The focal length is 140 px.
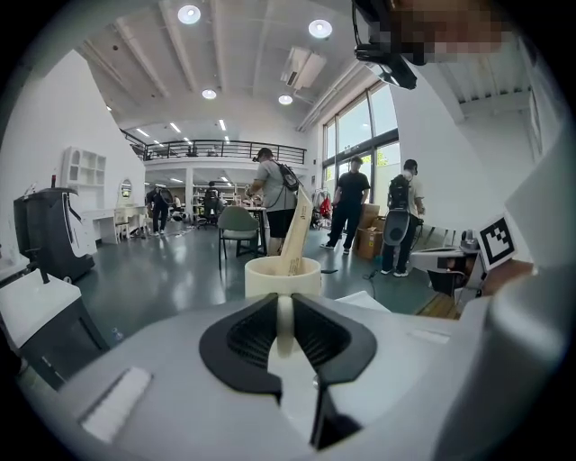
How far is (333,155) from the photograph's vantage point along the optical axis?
4.765 meters

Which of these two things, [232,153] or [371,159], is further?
[232,153]

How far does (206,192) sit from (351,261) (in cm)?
431.6

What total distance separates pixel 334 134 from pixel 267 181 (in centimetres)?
489.3

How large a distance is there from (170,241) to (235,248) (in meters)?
1.563

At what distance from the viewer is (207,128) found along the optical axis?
553.4cm

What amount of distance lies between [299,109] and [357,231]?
21.460 ft

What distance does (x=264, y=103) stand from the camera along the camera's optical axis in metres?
5.152

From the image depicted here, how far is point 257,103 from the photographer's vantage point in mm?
5105

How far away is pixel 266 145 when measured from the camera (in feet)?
19.108

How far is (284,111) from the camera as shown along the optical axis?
18.121ft

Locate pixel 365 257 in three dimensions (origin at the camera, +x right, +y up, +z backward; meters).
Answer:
(1.491, -0.536, -2.227)

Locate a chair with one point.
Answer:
[237,229]

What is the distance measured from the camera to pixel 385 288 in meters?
1.309

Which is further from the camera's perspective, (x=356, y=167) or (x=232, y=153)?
(x=232, y=153)

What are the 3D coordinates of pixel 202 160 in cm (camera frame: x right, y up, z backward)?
(-340.7, 286.6, -489.0)

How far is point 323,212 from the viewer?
177.36 inches

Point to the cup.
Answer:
(282,274)

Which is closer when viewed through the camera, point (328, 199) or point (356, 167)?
point (356, 167)
